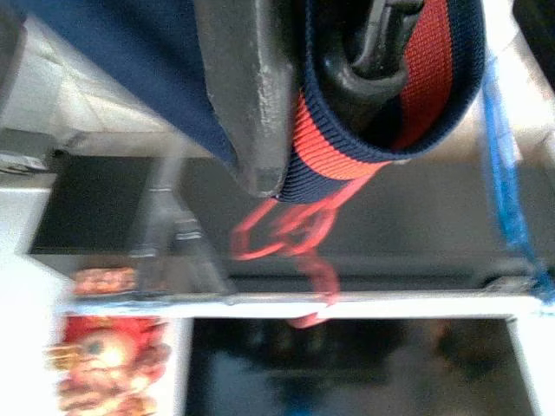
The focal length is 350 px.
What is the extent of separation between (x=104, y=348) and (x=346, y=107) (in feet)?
3.506

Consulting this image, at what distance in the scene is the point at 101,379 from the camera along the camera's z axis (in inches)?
36.56

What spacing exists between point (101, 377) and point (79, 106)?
0.813m

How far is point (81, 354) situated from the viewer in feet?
3.061

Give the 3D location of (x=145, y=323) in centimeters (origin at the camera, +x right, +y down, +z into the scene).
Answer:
(-37.8, 31.7, 98.7)

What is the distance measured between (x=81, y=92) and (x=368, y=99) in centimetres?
121.8

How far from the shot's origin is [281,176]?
0.073 metres

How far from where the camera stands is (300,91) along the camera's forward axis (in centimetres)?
6.1

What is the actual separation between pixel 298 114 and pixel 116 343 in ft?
3.444

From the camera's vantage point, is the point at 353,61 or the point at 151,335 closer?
the point at 353,61

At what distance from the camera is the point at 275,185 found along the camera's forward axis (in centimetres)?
7.6

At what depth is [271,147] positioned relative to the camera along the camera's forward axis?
0.064 m

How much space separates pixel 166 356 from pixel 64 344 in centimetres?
27.8

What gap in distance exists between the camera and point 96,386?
92.7 cm

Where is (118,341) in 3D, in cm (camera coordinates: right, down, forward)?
(-43.5, 35.1, 94.2)

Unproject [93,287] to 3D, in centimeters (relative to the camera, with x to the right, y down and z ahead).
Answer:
(-52.0, 21.2, 97.6)

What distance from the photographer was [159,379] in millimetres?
1007

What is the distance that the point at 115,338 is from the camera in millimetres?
943
